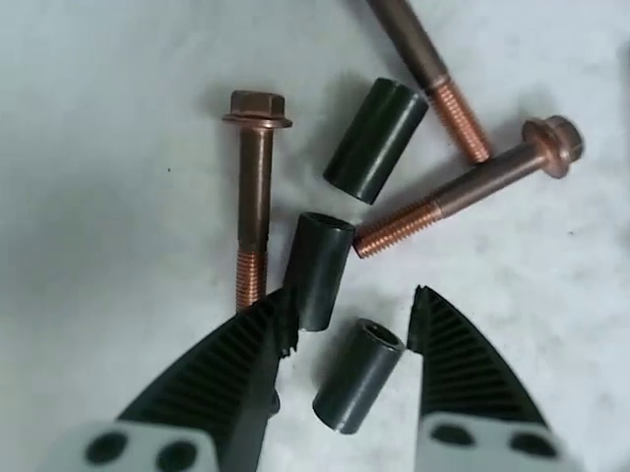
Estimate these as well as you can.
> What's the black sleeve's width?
16 millimetres
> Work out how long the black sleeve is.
35 millimetres
